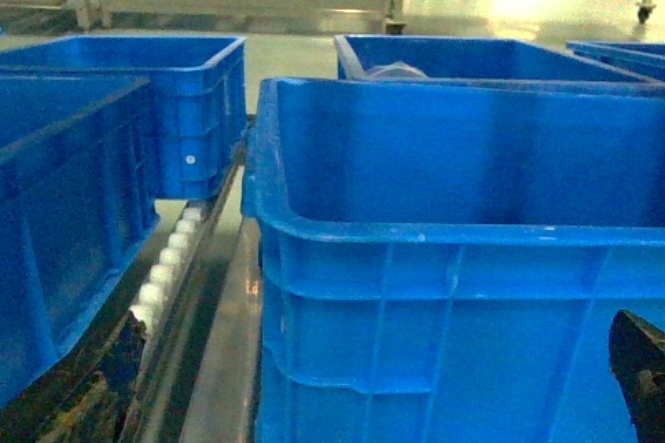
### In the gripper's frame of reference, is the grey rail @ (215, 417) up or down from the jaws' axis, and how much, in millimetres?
The gripper should go 210 mm down.

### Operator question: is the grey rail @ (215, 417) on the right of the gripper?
no

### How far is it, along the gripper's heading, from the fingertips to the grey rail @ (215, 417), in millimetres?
148 mm more.

